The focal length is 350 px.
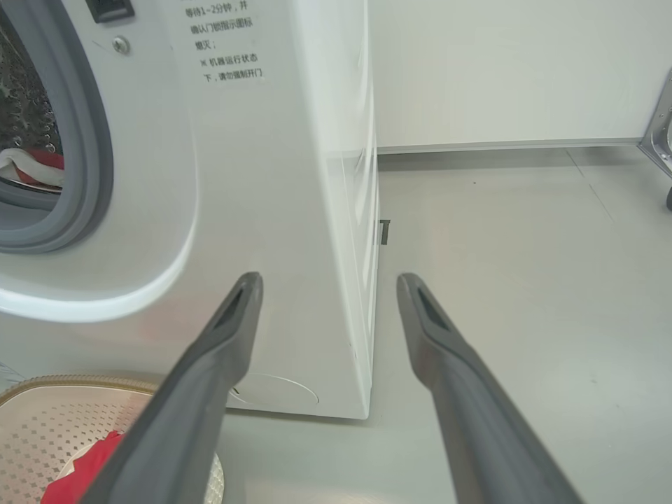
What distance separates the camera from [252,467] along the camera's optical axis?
0.416m

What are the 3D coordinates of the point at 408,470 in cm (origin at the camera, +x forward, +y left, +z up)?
(39.9, -8.7, -26.3)

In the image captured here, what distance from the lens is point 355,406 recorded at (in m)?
0.402

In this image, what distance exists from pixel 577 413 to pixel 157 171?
0.541m

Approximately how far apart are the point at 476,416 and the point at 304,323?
23.9 cm

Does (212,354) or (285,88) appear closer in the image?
(212,354)

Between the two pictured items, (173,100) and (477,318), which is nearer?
(173,100)

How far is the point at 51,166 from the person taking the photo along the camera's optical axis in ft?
1.098

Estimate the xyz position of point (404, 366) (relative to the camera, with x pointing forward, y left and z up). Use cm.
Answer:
(50.8, -10.0, -16.9)

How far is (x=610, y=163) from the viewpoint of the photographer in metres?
0.852

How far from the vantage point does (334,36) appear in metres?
0.227

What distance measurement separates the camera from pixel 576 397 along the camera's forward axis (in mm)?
449

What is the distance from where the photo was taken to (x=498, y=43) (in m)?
0.682

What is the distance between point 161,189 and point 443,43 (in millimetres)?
663

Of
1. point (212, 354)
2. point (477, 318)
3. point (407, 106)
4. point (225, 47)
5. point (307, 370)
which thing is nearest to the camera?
point (212, 354)

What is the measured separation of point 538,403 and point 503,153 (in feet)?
2.257

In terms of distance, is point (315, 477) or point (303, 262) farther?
point (315, 477)

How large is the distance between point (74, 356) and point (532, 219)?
2.692ft

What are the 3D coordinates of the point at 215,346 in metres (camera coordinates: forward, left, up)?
(0.079, 0.029, -0.022)

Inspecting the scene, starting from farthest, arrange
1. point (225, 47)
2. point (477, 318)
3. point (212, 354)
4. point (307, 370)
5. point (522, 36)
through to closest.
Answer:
point (522, 36) → point (477, 318) → point (307, 370) → point (225, 47) → point (212, 354)

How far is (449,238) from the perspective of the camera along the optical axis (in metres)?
0.717

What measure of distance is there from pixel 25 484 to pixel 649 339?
86.6cm

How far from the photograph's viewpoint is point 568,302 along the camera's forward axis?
0.566 metres
